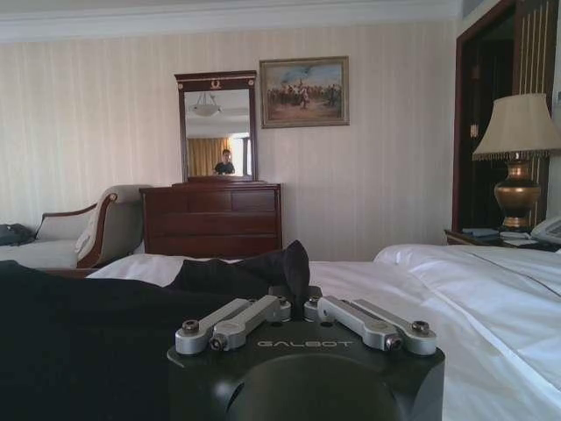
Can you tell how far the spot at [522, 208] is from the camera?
184.7 cm
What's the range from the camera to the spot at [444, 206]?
317.2 cm
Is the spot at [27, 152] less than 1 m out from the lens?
No
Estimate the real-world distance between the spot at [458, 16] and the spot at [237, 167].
235.2 cm
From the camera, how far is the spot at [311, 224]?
326.9 cm
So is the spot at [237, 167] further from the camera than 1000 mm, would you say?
Yes
